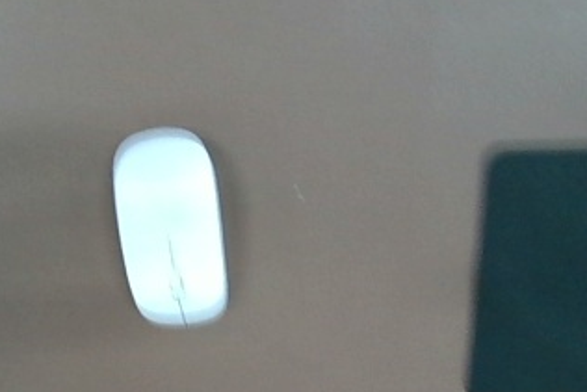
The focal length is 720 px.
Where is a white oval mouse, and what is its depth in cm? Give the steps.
Position in the image: (166, 179)
Edges: (157, 128), (182, 325)
Size in the image = √((182 − 157)² + (325 − 128)²) = 199 px
Actual size ≈ 11.8 cm
Depth = focal length × actual size / size in the image = 720 × 11.8 / 199 = 42.7 cm
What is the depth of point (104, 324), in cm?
45.2
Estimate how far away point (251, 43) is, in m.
0.395
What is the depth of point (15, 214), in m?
0.433
